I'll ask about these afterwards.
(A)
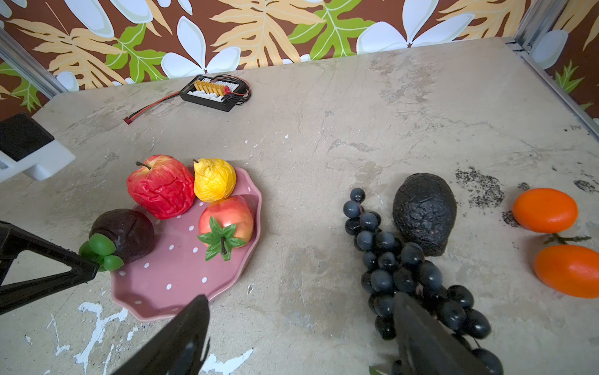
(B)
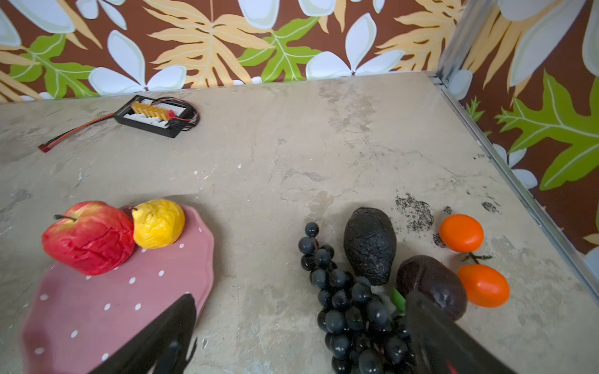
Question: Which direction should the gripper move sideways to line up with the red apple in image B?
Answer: Left.

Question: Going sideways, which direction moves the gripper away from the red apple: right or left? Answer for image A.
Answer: Right.

